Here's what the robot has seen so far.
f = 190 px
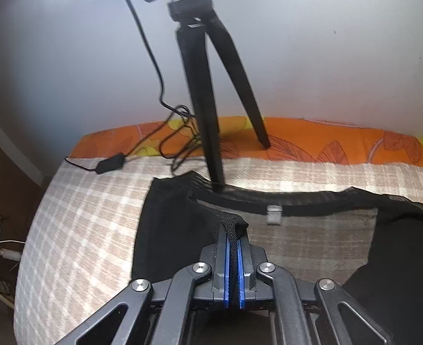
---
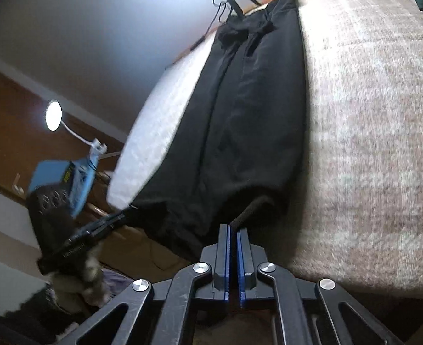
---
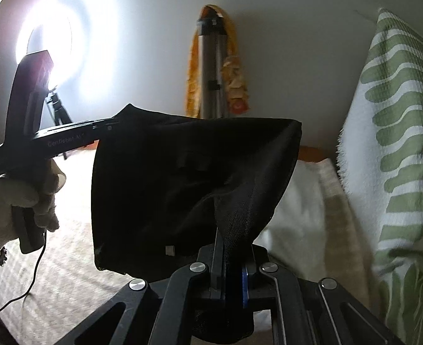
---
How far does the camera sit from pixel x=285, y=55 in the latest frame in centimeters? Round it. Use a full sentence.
In camera coordinates, pixel x=285, y=55 in the latest frame has a depth of 33 cm.
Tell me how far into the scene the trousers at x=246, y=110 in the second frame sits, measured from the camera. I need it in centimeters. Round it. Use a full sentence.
The picture puts the trousers at x=246, y=110 in the second frame at a depth of 18 cm.
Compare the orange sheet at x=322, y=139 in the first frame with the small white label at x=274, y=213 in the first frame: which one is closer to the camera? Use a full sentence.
Looking at the orange sheet at x=322, y=139 in the first frame and the small white label at x=274, y=213 in the first frame, the camera sits closer to the small white label.
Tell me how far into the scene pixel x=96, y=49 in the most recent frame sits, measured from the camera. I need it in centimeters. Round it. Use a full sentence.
The depth of pixel x=96, y=49 in the most recent frame is 37 cm.
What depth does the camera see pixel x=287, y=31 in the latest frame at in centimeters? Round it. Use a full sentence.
Looking through the camera, pixel x=287, y=31 in the latest frame is about 29 cm away.
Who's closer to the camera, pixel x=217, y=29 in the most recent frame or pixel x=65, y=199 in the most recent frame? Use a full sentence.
Measured from the camera, the closer of pixel x=217, y=29 in the most recent frame and pixel x=65, y=199 in the most recent frame is pixel x=217, y=29 in the most recent frame.
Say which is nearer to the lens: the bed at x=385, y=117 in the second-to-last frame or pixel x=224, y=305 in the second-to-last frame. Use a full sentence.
Of the two, the bed at x=385, y=117 in the second-to-last frame and pixel x=224, y=305 in the second-to-last frame, the one nearest the camera is pixel x=224, y=305 in the second-to-last frame.
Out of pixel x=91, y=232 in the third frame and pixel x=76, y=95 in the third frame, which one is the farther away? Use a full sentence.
For pixel x=91, y=232 in the third frame versus pixel x=76, y=95 in the third frame, the deeper object is pixel x=76, y=95 in the third frame.
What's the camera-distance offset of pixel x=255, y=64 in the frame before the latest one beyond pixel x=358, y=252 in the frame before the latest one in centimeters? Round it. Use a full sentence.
From the camera, pixel x=255, y=64 in the frame before the latest one is more distant than pixel x=358, y=252 in the frame before the latest one by 12 cm.
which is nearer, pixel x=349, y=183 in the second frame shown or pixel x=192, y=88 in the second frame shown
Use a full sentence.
Between pixel x=349, y=183 in the second frame shown and pixel x=192, y=88 in the second frame shown, the one that comes first in depth is pixel x=349, y=183 in the second frame shown.
